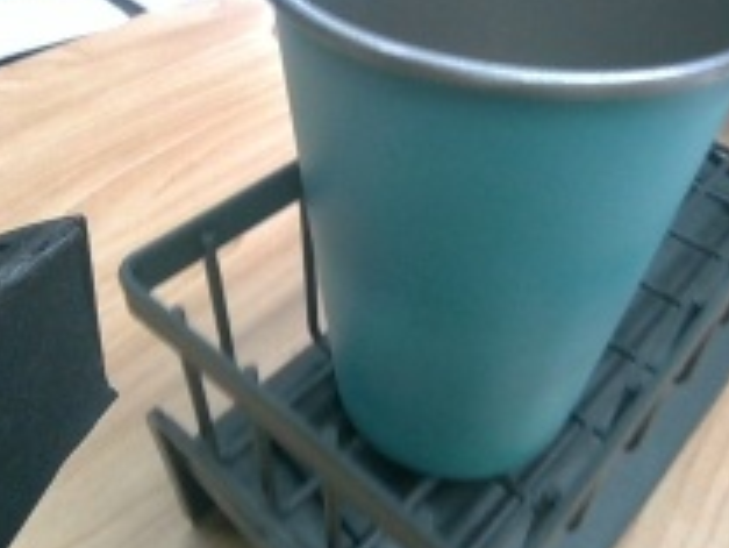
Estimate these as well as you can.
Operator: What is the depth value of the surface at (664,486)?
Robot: I'd estimate 8.9 in.
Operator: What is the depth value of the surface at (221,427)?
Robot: I'd estimate 7.5 in.
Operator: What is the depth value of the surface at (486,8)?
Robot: I'd estimate 6.2 in.
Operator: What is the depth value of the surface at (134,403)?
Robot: I'd estimate 9.7 in.
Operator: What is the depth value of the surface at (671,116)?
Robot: I'd estimate 3.8 in.
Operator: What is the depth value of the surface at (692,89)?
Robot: I'd estimate 3.6 in.
